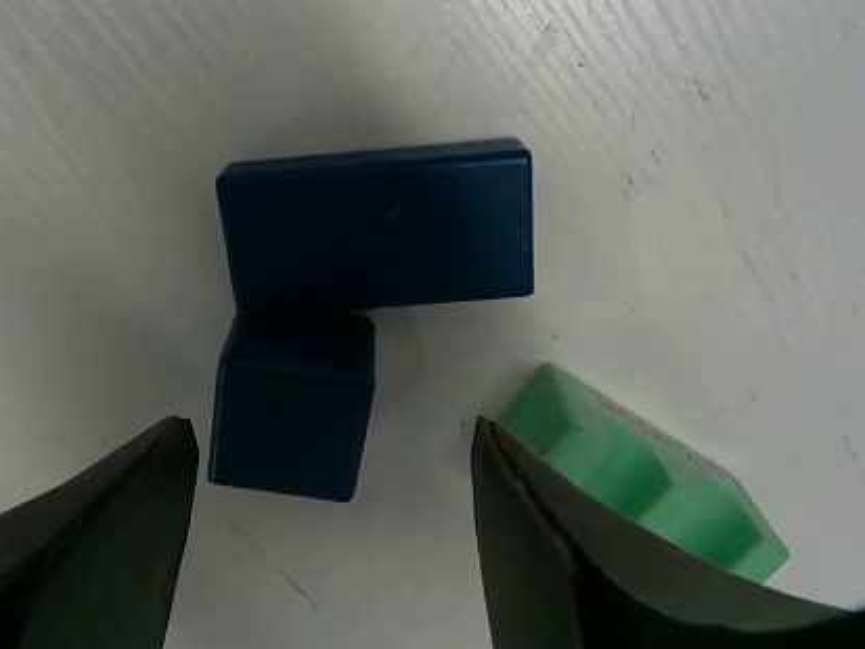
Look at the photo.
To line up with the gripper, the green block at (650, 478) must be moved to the left in this image.
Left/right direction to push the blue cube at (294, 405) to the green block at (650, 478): right.
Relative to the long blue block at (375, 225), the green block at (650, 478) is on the right in the image.
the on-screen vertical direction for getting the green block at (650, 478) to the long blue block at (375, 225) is up
